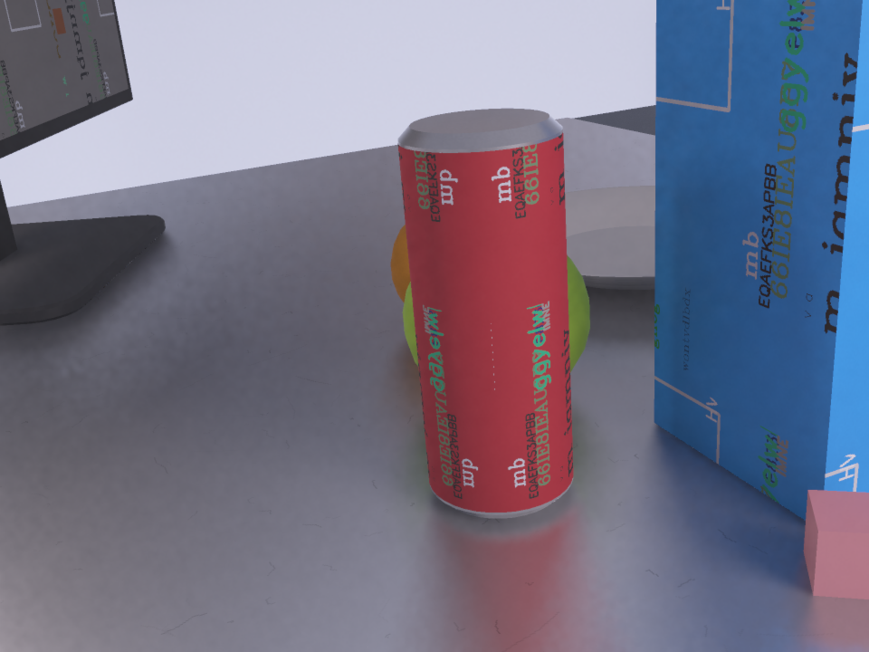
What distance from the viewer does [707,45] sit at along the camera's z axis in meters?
0.309

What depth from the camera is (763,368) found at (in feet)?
1.042

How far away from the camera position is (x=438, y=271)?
11.83 inches

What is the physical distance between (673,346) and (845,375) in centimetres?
8.0

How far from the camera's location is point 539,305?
0.303m

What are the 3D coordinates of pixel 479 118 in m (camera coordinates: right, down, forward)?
(0.014, -0.067, 0.308)

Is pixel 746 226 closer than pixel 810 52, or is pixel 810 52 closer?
pixel 810 52

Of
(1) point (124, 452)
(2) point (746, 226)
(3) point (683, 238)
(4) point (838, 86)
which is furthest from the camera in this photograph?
(1) point (124, 452)

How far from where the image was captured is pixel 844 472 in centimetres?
30.5

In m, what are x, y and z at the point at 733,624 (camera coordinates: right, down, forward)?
(0.085, 0.085, 0.272)

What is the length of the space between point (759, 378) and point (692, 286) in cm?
4.3

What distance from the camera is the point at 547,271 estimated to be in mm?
302

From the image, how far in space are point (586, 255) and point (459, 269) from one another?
30.8 cm

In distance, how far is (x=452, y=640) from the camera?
27.5 centimetres

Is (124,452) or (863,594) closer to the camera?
(863,594)

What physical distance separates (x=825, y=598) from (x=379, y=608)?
0.433 feet

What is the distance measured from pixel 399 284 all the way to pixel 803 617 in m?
0.269

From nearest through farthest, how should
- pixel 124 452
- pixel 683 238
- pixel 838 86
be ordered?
pixel 838 86, pixel 683 238, pixel 124 452

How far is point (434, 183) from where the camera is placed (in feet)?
0.950

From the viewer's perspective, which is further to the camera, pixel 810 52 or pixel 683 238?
pixel 683 238

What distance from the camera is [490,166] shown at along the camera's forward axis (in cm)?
28.3

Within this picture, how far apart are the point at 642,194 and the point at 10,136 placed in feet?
1.465

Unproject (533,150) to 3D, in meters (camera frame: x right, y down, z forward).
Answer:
(0.030, -0.053, 0.286)
